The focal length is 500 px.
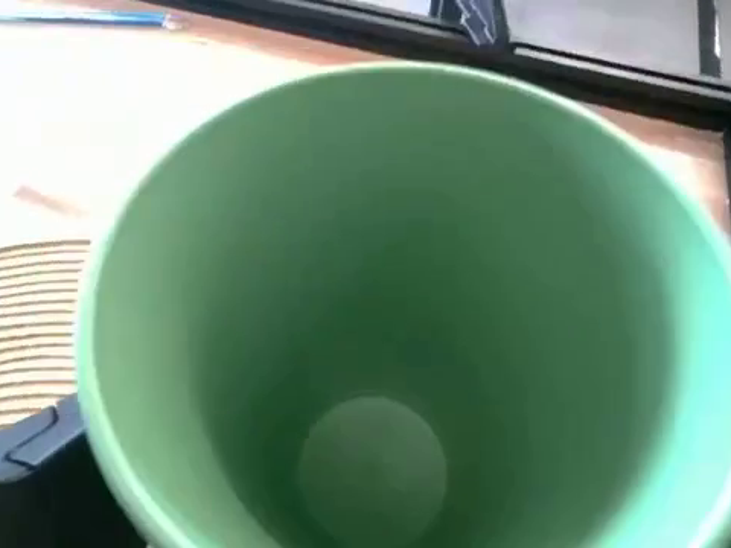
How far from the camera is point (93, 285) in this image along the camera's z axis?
0.208ft

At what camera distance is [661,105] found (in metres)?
0.295

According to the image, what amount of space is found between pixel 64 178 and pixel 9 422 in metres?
0.128

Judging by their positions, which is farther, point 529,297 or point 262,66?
point 262,66

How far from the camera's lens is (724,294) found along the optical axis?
0.211ft

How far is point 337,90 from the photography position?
82 mm

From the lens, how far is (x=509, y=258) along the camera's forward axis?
98 millimetres

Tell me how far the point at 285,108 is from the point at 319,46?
10.81 inches

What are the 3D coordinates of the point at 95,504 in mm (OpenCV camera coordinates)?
(-39, 33, 68)

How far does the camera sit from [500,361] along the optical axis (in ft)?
0.375

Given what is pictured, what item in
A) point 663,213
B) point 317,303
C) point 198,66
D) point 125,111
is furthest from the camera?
point 198,66

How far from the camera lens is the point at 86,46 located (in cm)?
31.0

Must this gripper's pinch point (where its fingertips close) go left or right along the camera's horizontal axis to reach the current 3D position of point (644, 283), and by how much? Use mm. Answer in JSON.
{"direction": "right", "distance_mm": 37}

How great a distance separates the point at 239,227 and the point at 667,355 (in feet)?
0.235

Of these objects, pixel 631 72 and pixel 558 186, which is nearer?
pixel 558 186

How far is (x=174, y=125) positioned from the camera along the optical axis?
10.74 inches

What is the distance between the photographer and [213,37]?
12.86 inches

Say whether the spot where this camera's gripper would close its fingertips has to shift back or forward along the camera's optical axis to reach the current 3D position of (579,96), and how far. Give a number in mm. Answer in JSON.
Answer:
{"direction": "forward", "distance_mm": 190}

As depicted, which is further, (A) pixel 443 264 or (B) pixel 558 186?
(A) pixel 443 264

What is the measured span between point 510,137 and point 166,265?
60mm

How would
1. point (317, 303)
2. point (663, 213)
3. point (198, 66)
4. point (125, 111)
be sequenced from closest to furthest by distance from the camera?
point (663, 213) < point (317, 303) < point (125, 111) < point (198, 66)

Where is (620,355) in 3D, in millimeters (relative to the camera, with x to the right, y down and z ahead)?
(42, 14, 83)

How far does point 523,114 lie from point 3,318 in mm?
212

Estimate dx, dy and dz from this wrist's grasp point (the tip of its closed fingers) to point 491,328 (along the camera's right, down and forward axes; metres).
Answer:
(0.023, -0.007, 0.002)

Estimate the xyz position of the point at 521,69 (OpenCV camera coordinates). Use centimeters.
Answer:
(9.3, -12.3, 29.9)

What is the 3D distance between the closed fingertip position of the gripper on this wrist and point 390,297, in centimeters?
1.6

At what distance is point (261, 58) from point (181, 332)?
28.0 centimetres
